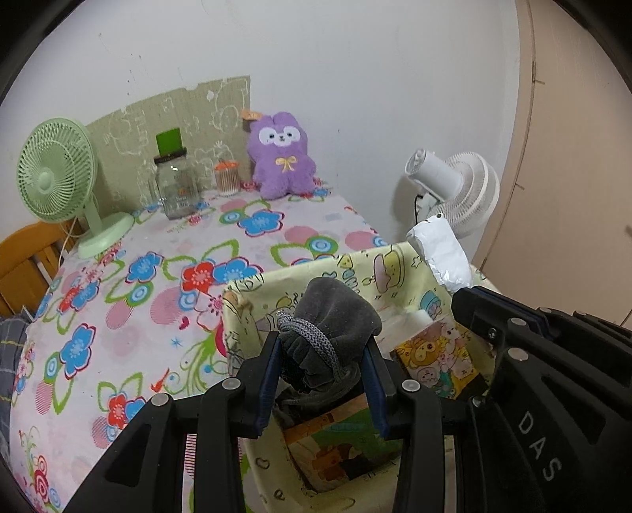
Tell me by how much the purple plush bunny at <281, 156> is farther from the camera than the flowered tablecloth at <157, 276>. Roughly 14.5 centimeters
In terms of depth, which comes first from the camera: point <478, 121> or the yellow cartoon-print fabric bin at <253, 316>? The yellow cartoon-print fabric bin at <253, 316>
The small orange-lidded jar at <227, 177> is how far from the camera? Roughly 48.2 centimeters
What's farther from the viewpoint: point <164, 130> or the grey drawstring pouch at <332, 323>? Point <164, 130>
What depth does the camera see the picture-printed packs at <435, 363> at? Roughly 14.3 centimeters
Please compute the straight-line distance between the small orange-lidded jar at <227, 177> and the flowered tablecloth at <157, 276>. Roughly 28.3 centimeters
